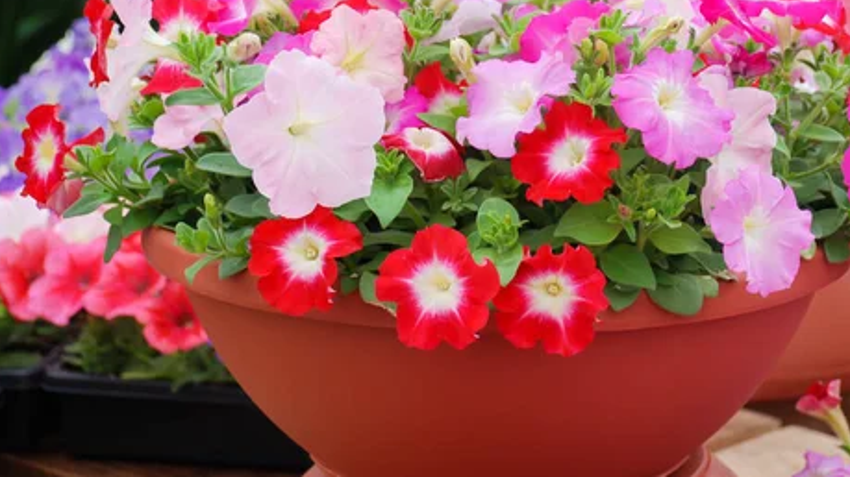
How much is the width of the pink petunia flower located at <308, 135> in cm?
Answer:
7 centimeters.
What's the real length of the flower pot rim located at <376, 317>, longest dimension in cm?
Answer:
32 centimeters.
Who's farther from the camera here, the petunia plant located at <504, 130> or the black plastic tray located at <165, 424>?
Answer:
The black plastic tray.
